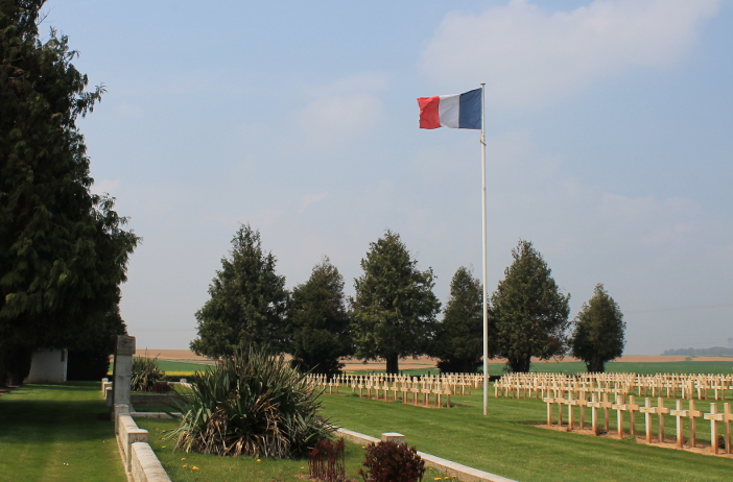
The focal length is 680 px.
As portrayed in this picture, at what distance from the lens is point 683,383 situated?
102ft

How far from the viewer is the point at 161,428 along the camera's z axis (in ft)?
45.1

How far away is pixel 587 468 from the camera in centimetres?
1026

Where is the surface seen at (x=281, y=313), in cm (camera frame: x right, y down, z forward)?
(-709, 604, 5672)

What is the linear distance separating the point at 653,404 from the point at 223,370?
18.9m

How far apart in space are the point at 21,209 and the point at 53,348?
88.6ft

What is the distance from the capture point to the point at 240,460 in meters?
9.83

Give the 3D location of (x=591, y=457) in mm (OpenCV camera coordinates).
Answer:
(3734, 3600, 11474)

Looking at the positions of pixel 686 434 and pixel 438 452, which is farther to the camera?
pixel 686 434

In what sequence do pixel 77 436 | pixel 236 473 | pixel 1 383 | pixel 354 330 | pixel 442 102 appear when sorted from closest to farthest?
1. pixel 236 473
2. pixel 77 436
3. pixel 442 102
4. pixel 1 383
5. pixel 354 330

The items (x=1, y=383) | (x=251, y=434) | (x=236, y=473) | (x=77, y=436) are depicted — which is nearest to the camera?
(x=236, y=473)

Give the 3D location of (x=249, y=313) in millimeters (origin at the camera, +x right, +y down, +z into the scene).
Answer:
(-9261, 5719, 53624)

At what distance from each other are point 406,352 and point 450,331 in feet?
17.2

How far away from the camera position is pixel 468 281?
5995cm

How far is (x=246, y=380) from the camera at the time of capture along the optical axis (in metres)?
10.9

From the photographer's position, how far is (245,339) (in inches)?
2100

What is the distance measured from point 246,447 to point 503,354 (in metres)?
47.6

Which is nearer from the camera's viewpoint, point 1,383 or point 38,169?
point 38,169

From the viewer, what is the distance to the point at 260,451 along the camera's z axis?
1032cm

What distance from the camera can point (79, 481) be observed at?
9582mm

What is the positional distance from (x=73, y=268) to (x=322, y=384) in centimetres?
621

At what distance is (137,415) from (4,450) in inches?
150

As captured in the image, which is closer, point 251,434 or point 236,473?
point 236,473
